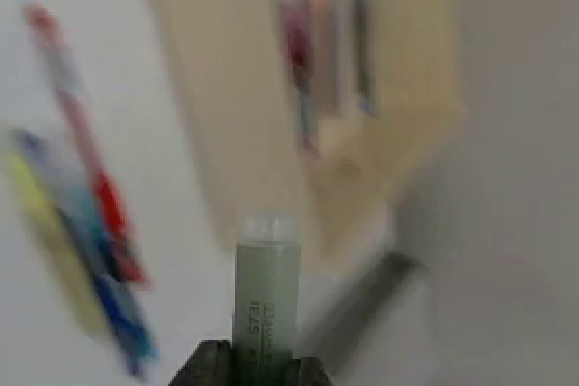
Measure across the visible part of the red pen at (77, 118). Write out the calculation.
Physical size ≈ 14.8 cm
Edge pixels: (36, 5), (138, 283)
Size in pixels = √((138 - 36)² + (283 - 5)²) = 296 px
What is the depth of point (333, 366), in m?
0.663
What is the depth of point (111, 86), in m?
0.400
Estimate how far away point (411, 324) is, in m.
0.781
